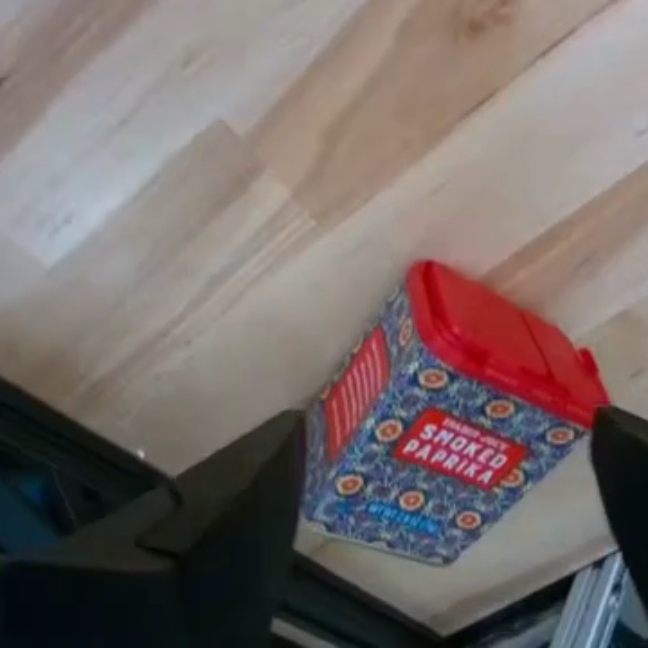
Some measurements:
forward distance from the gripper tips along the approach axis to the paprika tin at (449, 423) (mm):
47
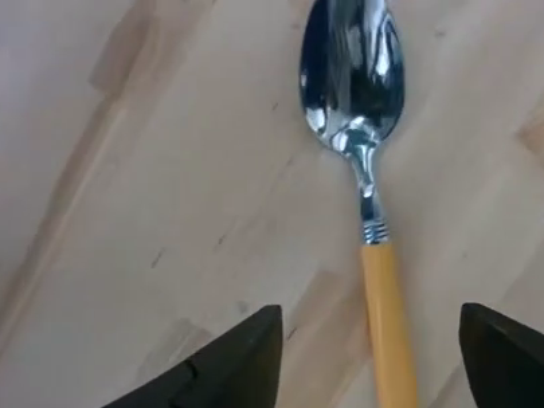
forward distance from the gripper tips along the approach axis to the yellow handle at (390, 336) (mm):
71
